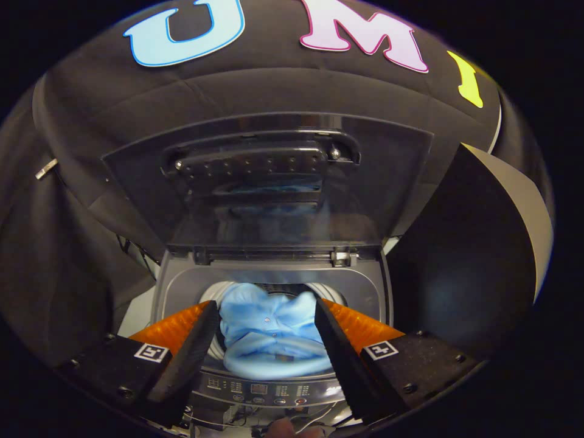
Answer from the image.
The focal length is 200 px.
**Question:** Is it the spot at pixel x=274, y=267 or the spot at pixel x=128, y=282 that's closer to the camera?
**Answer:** the spot at pixel x=274, y=267

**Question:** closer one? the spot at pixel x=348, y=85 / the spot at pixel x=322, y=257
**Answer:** the spot at pixel x=322, y=257

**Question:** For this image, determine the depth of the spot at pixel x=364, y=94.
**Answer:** 37.6 cm

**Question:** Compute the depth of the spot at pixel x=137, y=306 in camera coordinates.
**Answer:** 83.5 cm

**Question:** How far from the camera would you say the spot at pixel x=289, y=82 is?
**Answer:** 35.0 cm

